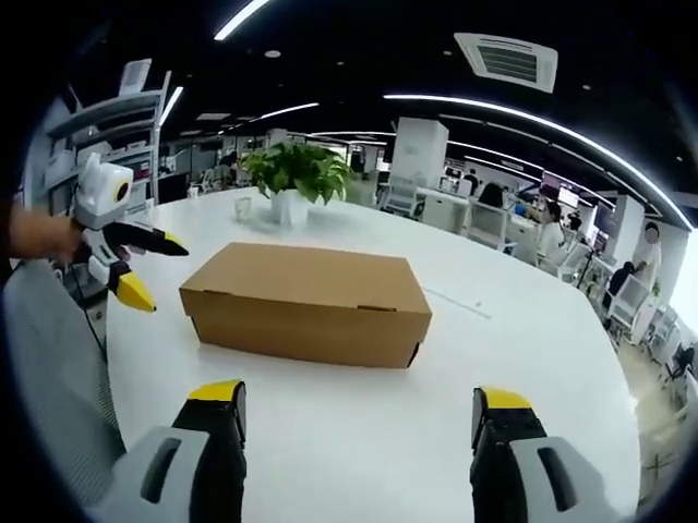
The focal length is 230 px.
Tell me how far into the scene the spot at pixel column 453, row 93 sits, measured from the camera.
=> 2.7 m.
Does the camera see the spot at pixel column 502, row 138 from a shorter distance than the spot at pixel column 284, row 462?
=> No.
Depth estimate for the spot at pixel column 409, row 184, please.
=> 3.2 m.
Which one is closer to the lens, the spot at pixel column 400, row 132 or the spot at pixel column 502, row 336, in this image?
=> The spot at pixel column 502, row 336.
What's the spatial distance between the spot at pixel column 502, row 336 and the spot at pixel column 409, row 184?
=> 3.3 m.
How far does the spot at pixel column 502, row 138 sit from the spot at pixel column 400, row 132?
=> 2.6 m.
